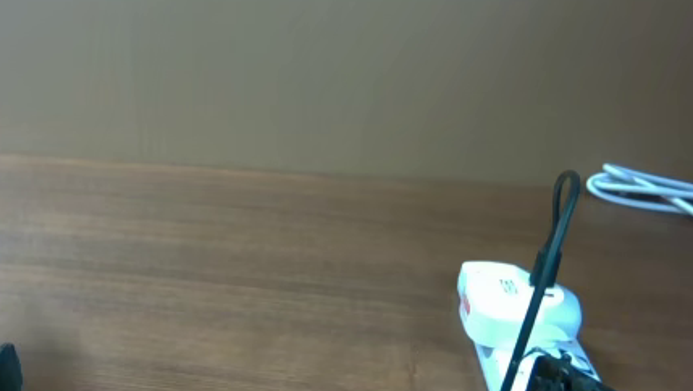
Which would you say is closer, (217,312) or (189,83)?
(217,312)

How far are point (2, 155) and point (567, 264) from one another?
2.139 ft

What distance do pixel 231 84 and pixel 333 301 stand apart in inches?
11.65

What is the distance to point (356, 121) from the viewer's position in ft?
2.02

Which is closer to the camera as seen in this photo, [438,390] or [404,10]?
[438,390]

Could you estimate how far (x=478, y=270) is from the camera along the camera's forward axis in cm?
42.6

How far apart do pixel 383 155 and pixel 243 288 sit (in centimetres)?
27.6

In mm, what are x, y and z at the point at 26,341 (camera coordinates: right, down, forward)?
(-223, 103, 339)

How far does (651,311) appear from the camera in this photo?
45.6cm

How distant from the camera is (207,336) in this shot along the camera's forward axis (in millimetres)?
367

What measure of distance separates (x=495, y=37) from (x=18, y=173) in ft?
1.83

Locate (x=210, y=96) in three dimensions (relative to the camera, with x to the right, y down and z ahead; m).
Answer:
(-0.158, -0.116, 0.594)

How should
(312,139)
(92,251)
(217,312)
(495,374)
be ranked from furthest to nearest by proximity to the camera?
(312,139) → (92,251) → (217,312) → (495,374)

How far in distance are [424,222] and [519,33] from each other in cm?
22.4

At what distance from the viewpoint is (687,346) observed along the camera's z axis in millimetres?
420

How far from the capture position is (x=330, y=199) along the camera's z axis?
22.84 inches

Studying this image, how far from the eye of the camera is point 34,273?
16.07 inches

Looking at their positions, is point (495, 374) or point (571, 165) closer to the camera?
point (495, 374)

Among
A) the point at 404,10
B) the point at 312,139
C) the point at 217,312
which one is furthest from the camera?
the point at 312,139

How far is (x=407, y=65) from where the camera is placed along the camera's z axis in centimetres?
58.8

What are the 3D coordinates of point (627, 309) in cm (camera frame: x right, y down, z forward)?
(22.3, 9.1, 45.4)

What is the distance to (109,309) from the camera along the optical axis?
380mm

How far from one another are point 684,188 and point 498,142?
0.21 metres
